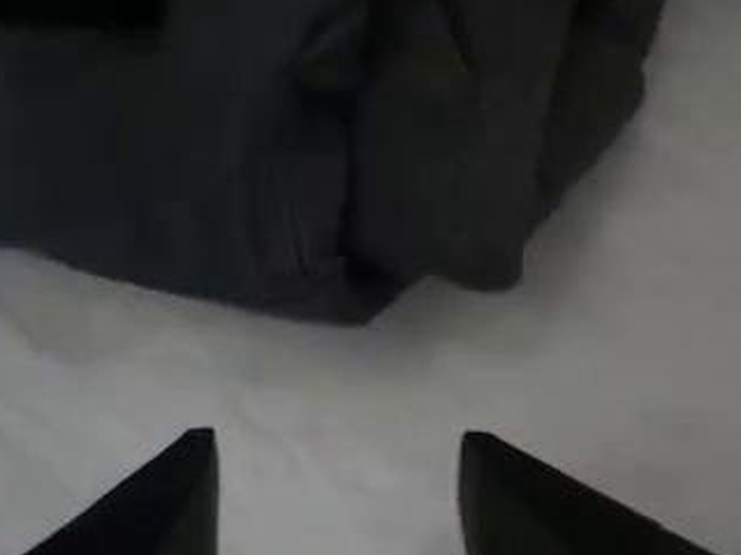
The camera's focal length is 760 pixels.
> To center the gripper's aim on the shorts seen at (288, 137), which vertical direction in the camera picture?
Up.
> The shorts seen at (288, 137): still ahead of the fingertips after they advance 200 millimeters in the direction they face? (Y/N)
N.
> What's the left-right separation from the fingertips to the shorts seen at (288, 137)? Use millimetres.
6 millimeters to the left.
